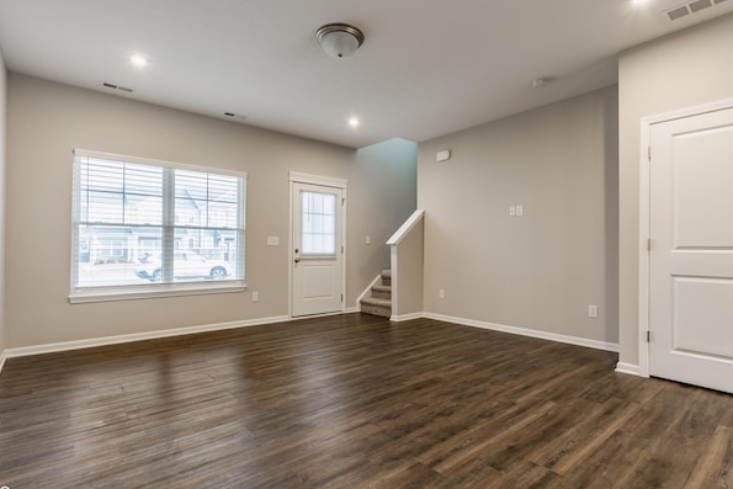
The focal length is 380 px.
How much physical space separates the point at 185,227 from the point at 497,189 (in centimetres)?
394

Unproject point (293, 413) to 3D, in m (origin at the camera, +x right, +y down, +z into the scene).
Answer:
(-0.45, 1.06, 2.36)

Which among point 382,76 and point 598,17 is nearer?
point 598,17

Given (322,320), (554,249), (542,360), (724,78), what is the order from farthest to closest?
(322,320) > (554,249) > (542,360) > (724,78)

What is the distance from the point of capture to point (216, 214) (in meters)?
4.88

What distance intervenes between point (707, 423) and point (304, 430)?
2.37 m

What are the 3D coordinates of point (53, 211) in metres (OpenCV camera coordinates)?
(-3.13, -0.33, 3.81)

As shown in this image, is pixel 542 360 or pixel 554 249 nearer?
pixel 542 360

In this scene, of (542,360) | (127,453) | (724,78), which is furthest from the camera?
(542,360)

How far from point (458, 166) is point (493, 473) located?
4278 millimetres

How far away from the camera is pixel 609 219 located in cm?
381

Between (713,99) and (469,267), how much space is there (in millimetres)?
3002

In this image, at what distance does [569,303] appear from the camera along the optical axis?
13.5ft

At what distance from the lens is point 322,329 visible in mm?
4873

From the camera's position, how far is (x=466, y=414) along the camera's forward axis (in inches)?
92.1

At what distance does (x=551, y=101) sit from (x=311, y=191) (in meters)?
3.39

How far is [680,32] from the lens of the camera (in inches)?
113

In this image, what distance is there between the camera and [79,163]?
156 inches

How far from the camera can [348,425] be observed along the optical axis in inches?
86.5

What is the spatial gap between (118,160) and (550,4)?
435cm

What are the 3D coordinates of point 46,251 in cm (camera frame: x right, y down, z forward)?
(-318, 7, 378)

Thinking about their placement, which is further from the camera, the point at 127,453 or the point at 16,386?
the point at 16,386

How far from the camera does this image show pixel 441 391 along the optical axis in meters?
2.73
